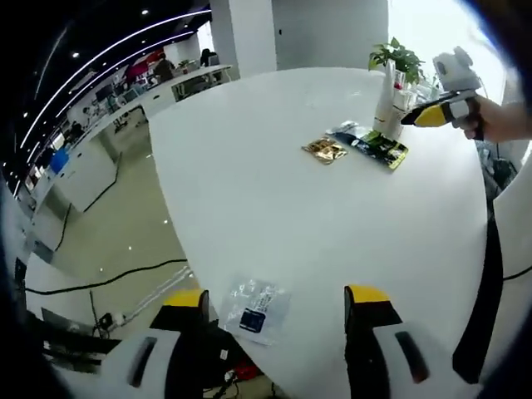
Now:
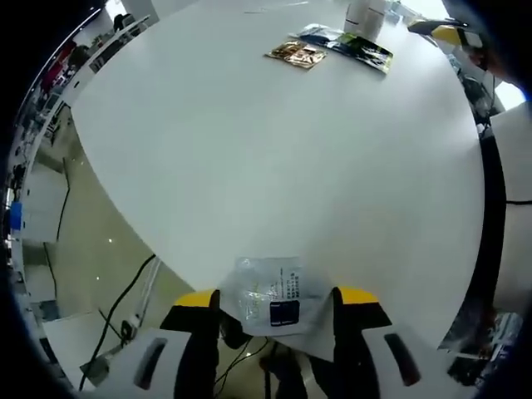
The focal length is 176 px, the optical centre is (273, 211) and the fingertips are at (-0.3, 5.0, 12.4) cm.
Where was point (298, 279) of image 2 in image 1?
[271, 299]
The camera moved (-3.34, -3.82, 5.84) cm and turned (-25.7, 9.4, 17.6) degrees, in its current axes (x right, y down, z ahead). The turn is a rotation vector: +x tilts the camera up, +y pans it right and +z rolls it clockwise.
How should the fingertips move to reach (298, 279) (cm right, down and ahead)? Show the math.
Match in image 1: (271, 299)
Lens distortion: too large to triangulate
Depth by eye ≈ 12.2 cm
Right of the camera ≈ 1.8 cm
Down from the camera ≈ 5.1 cm
From the fingertips = (right, down, depth) − fingertips = (1.8, 5.1, 12.2) − (-0.3, 5.0, 12.4) = (2.1, 0.1, -0.2) cm
Between the fingers? maybe
